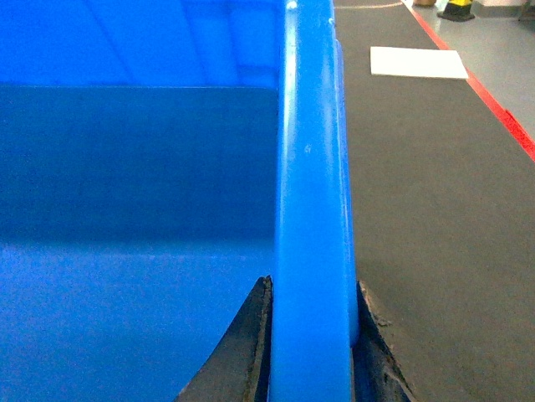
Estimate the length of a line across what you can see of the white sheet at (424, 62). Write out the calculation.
Physical size: about 22.8 cm
Edges: (370, 60), (463, 65)
Size in the image = sqrt((463 - 370)^2 + (65 - 60)^2) = 93 px
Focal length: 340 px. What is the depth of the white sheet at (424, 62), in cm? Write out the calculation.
Depth = focal length * physical size / size in the image = 340 * 22.8 / 93 = 83.4 cm
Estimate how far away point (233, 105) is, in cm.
27.8
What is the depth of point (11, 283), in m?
0.232
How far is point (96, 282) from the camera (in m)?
0.231
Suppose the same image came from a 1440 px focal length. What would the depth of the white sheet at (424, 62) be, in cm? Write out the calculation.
Depth = focal length * physical size / size in the image = 1440 * 22.8 / 93 = 353.0 cm
